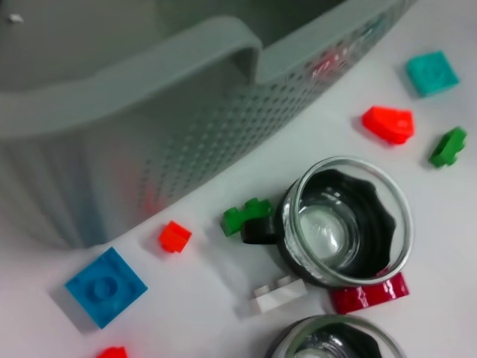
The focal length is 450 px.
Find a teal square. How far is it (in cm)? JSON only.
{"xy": [433, 76], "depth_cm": 35.8}
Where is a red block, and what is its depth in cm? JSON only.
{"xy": [393, 124], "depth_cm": 32.8}
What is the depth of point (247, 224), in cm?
27.6
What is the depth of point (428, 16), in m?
0.394
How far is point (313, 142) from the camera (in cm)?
32.5
